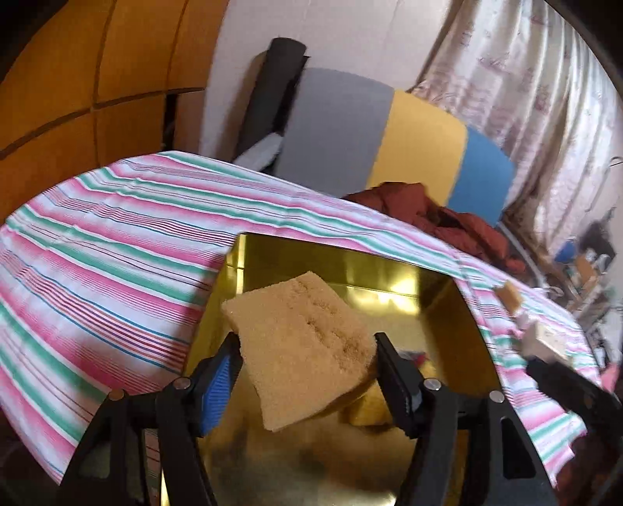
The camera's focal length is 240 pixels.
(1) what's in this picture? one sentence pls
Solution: A black gripper holds a tan sponge-like block over a shiny gold box on a bed with striped pink, green and white bedding, with a padded headboard and curtains behind.
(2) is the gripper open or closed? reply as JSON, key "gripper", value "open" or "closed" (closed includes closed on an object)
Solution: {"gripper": "closed"}
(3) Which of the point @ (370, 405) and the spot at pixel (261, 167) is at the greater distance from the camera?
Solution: spot at pixel (261, 167)
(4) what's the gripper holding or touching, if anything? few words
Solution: a tan sponge-like block
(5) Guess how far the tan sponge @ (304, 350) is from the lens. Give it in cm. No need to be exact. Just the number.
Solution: 10
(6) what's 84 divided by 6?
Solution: 84 divided by 6 is 14.
